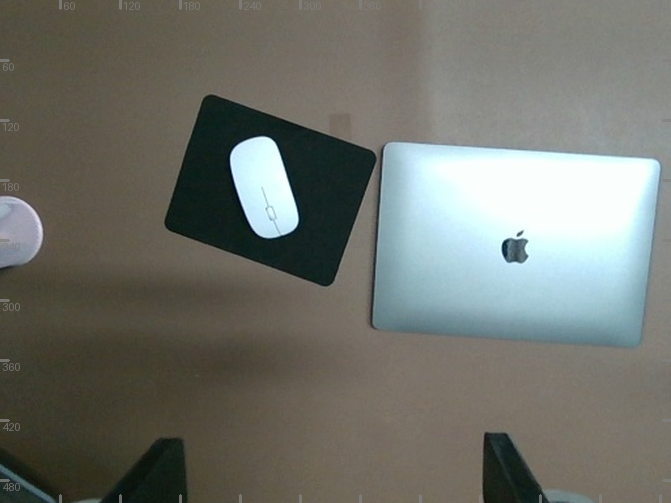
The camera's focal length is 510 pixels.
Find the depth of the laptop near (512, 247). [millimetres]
550 mm.

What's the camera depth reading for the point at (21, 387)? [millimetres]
627 mm.

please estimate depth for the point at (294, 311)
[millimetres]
587 mm.

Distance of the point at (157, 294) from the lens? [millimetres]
601 mm.

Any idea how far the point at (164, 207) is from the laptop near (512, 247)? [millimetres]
395 mm.

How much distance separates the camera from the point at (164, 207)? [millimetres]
591 mm.

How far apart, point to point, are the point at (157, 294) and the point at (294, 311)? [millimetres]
161 mm.

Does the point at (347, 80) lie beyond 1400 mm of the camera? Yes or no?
No.

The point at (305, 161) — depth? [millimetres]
569 mm.

